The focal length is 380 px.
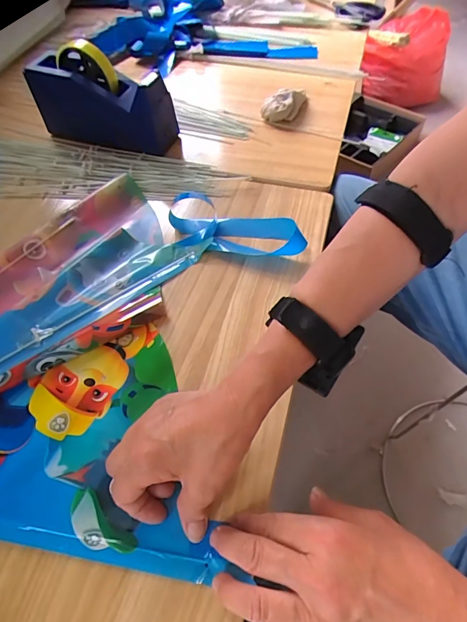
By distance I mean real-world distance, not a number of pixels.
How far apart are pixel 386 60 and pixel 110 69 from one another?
44.39 inches

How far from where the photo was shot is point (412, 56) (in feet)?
4.019

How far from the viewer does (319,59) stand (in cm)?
68.3

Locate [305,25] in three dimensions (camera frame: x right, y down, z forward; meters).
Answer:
(0.142, -0.567, 0.754)

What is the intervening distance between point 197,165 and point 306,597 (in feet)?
1.619

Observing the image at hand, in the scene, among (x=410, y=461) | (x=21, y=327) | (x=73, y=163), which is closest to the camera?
(x=21, y=327)

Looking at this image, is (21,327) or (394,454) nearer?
(21,327)

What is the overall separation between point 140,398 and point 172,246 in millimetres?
193

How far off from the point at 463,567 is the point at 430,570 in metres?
0.115

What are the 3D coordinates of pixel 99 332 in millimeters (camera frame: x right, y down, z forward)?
(-138, 23, 393)

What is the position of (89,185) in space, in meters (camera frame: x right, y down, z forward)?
(-0.202, -0.176, 0.534)

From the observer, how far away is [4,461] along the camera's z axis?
13.42 inches

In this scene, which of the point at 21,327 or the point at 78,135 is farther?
the point at 78,135

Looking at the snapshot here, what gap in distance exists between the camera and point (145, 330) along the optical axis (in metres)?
0.406

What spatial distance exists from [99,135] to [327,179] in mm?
341

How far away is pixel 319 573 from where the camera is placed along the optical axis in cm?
23.0

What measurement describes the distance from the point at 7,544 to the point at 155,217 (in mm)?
379

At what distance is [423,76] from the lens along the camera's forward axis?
1.280 metres

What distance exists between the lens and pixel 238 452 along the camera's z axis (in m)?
0.268

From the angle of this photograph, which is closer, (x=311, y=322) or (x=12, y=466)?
(x=311, y=322)

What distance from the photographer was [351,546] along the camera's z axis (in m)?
0.235

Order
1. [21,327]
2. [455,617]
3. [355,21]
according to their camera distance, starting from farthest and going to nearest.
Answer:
[355,21]
[21,327]
[455,617]

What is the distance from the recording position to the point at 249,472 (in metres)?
0.324
